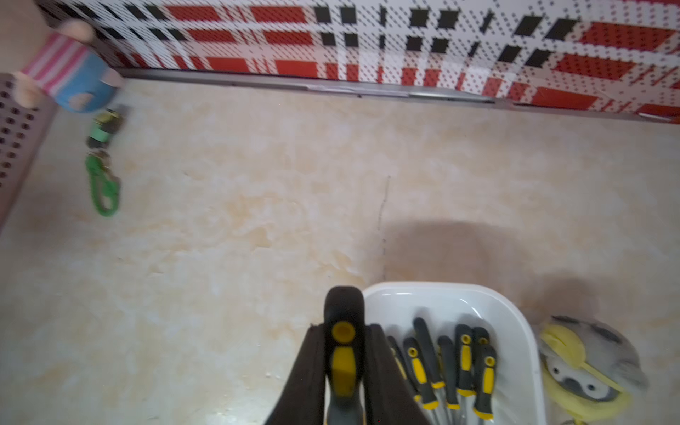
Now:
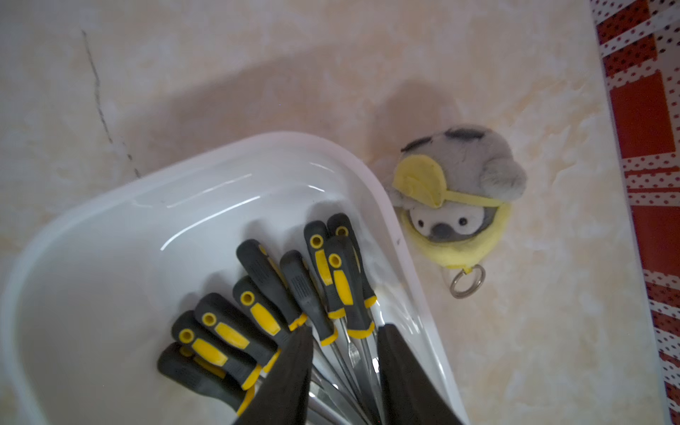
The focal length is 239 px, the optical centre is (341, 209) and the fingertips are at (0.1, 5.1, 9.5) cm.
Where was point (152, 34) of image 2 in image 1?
[420, 187]
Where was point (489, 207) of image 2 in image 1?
[614, 389]
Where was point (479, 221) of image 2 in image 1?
[604, 394]
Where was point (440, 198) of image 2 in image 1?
[578, 364]
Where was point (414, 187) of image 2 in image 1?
[559, 347]
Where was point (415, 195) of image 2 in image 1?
[559, 352]
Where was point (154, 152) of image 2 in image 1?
[396, 243]
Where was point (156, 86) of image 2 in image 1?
[411, 212]
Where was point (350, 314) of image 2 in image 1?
[482, 399]
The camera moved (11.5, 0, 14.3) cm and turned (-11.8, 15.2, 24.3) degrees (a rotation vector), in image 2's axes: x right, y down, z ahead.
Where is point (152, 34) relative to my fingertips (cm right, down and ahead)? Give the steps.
Same point in image 1: (420, 187)
Lens distortion: small
Corrected for the turn = (420, 187) rotated by (11.8, -15.2, -24.3) degrees = (331, 121)
Parallax in x = 331 - 152 = 179 px
Pixels from centre = 331 - 341 = -10 px
Depth = (focal length · move right - pixels from centre · move ahead) / parallax = (239 · 11.5 - (-10) · 14.3) / 179 = (2748.5 - (-143)) / 179 = 2891.5 / 179 = 16.2 cm
Right of the camera ≈ -12.9 cm
Down from the camera ≈ -11.1 cm
From the fingertips = (right, down, depth) - fingertips = (-12.9, -11.1, 16.2) - (0.1, 5.1, 9.5) = (-13.0, -16.2, 6.7) cm
Between the fingers? no
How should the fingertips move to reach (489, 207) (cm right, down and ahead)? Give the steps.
Same point in image 1: (614, 389)
Lens distortion: small, but non-square pixels can throw off triangulation
Depth ≈ 12.6 cm
Right of the camera = (x - centre x) · depth / focal length = (489 - 341) · 12.6 / 239 = 7.8 cm
Down from the camera = (y - centre y) · depth / focal length = (207 - 209) · 12.6 / 239 = -0.1 cm
From the fingertips = (right, down, depth) - fingertips = (7.8, -0.1, 12.6) - (0.1, 5.1, 9.5) = (7.7, -5.2, 3.1) cm
Between the fingers? no
